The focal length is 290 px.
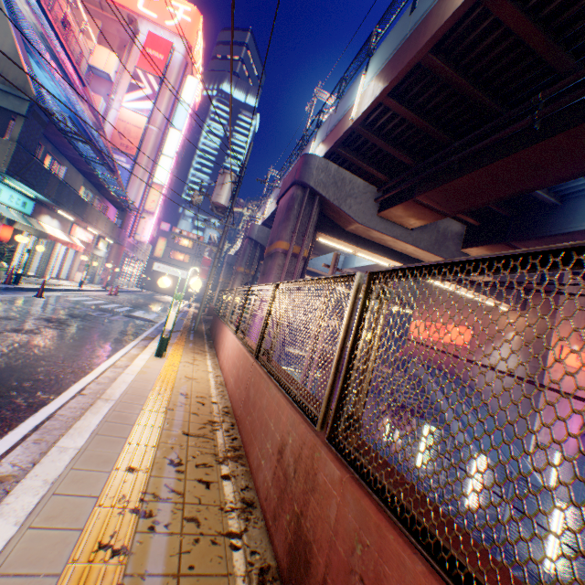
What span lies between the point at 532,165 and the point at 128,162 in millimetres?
34097

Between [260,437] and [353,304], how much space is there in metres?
2.09

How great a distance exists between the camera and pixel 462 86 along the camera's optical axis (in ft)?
26.5

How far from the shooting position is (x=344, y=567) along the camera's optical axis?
152 cm

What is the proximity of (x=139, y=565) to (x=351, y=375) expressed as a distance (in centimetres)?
186

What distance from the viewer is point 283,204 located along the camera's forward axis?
14844mm

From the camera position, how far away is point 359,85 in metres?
11.2

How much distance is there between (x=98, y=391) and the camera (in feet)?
15.8

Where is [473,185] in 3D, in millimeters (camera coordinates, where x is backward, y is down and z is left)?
(-9969, -3660, -6184)

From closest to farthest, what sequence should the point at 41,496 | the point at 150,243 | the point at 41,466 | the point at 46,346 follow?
the point at 41,496, the point at 41,466, the point at 46,346, the point at 150,243

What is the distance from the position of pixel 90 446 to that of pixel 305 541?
2424 mm

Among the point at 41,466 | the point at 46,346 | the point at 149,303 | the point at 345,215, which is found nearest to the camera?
the point at 41,466

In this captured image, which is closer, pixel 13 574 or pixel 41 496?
pixel 13 574

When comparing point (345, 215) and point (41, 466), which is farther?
point (345, 215)

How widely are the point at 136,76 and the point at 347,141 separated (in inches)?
1214

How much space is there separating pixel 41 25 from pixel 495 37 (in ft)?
74.1

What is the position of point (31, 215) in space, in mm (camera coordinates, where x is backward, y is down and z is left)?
(-14867, -3926, 13264)

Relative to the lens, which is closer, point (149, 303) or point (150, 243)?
point (149, 303)

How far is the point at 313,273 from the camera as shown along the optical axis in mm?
29844

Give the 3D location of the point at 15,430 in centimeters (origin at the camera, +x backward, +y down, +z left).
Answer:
(-326, 154, 308)

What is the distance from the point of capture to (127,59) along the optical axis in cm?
2994

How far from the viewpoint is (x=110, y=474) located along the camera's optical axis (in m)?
2.67

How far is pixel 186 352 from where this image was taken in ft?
28.7
